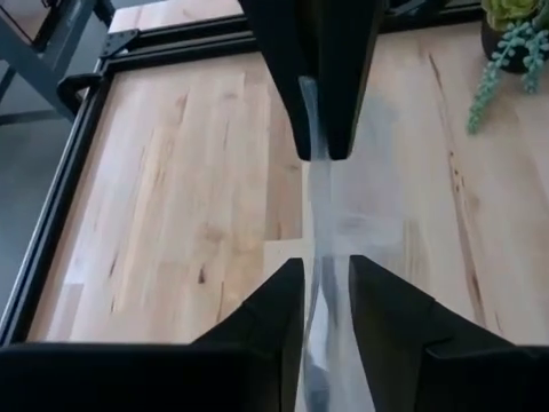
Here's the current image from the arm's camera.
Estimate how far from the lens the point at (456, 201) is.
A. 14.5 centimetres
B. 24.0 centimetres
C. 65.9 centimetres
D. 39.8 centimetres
D
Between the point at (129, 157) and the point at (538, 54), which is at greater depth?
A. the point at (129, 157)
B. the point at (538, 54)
A
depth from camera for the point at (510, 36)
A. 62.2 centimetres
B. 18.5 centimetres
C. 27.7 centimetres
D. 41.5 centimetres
D
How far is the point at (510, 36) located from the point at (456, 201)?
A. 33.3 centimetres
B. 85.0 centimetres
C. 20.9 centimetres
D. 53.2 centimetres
C
